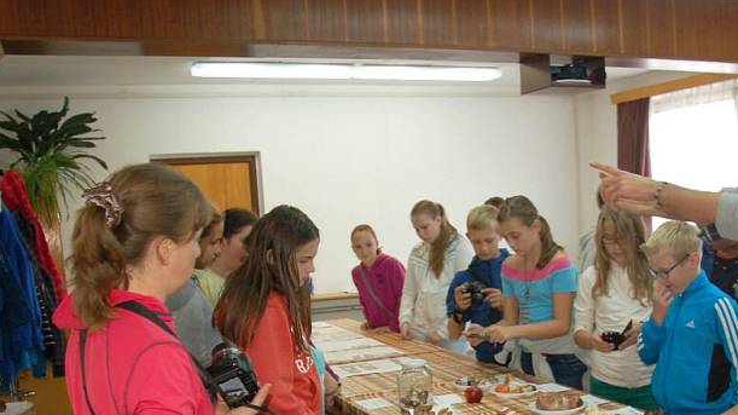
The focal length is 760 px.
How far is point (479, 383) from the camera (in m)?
3.02
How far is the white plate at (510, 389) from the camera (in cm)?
277.5
